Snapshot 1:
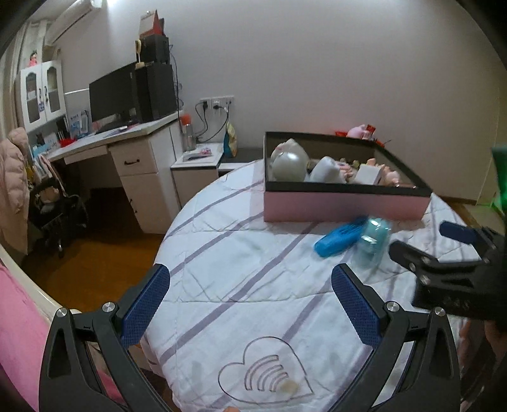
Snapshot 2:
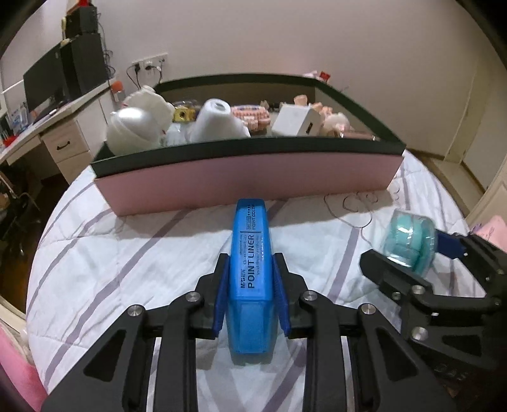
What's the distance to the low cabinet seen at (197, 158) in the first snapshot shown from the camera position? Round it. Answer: The camera is 115 cm from the low cabinet seen at (197, 158) in the first snapshot shown.
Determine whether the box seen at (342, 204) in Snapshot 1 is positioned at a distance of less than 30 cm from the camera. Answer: Yes
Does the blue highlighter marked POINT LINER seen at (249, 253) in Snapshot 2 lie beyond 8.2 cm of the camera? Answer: Yes
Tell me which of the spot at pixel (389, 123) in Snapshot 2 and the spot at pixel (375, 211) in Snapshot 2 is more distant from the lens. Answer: Looks like the spot at pixel (389, 123) in Snapshot 2.
